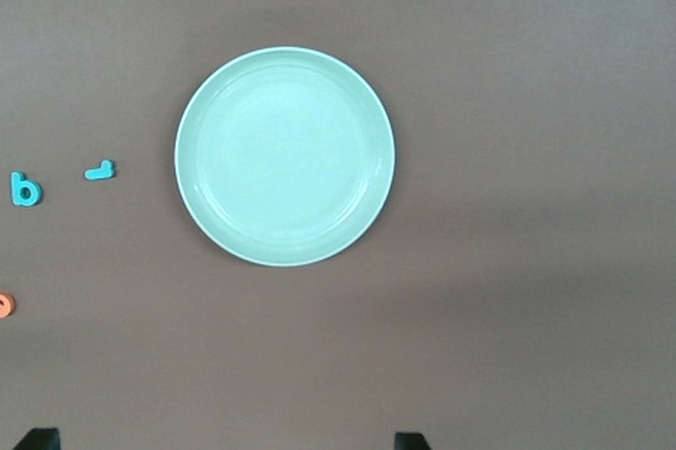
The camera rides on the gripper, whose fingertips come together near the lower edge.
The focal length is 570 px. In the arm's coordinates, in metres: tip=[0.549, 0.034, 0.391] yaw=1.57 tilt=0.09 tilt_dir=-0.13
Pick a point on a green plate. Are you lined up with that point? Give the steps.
Green plate: pixel (284, 155)
Where the gripper would land: (259, 218)
Offset right in the image ≈ 0.024 m
Offset up in the image ≈ 0.059 m
Image right, in the arm's axes = (cos(yaw), sin(yaw)) = (cos(1.57), sin(1.57)) = (0.001, 1.000)
Image up, in the arm's axes = (-sin(yaw), cos(yaw)) = (-1.000, 0.001)
Move = offset right × image right + offset up × image up = 0.024 × (0.001, 1.000) + 0.059 × (-1.000, 0.001) = (-0.059, 0.024) m
Goal = tip + move = (0.549, 0.034) + (-0.059, 0.024) = (0.490, 0.058) m
Distance to move = √((-0.059)² + 0.024²) = 0.064 m
Lined up (within 0.02 m)? 0.064 ≥ 0.02, so no
